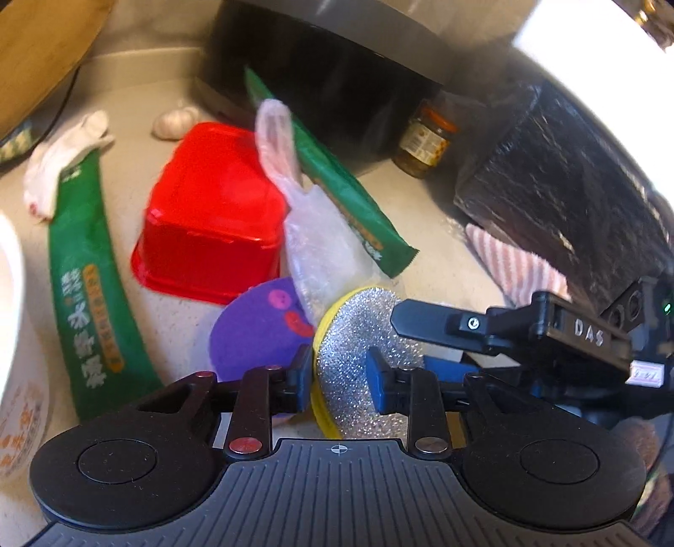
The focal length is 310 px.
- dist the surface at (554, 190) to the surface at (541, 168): 36 mm
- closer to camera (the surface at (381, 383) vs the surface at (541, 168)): the surface at (381, 383)
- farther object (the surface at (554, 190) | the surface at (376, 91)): the surface at (554, 190)
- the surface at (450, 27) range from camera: 420 mm
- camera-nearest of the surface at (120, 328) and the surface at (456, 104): the surface at (120, 328)
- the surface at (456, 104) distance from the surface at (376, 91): 300 mm
